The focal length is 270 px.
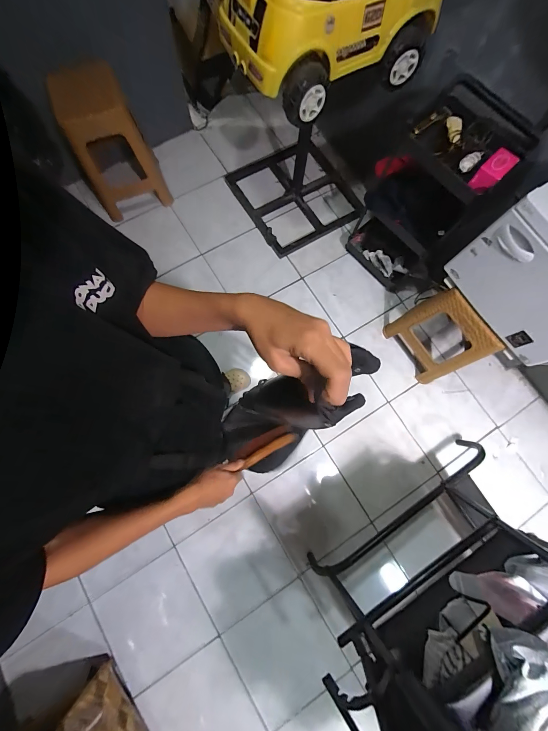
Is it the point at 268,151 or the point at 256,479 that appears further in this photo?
the point at 268,151

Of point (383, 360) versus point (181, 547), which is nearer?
point (181, 547)

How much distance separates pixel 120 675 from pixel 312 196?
2.460m

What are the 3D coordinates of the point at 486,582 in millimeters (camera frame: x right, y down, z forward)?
(504, 514, 644)

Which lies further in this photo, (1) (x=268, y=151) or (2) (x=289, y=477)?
(1) (x=268, y=151)

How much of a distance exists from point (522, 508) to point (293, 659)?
1.189 metres

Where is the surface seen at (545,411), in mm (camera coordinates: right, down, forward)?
(1435, 244, 1434)

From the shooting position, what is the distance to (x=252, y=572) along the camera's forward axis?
119.1 centimetres

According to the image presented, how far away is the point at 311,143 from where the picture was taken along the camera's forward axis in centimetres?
163.4

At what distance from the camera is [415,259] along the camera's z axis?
1303mm

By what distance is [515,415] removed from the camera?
1.409 m

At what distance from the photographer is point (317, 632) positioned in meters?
1.139

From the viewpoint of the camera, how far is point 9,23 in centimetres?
117.1

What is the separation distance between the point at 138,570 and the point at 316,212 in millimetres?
1998

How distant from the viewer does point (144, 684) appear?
1110mm

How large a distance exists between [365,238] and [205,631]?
6.525ft

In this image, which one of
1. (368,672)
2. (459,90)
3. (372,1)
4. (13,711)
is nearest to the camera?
(368,672)

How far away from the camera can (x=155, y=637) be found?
115.3 centimetres

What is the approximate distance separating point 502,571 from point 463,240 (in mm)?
1127

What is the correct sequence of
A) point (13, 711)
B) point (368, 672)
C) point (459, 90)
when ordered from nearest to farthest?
point (368, 672)
point (459, 90)
point (13, 711)

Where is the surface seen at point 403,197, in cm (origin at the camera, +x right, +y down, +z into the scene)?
(53.1, -69.2, 111.6)

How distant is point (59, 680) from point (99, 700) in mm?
395

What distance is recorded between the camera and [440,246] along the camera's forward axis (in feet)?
3.872
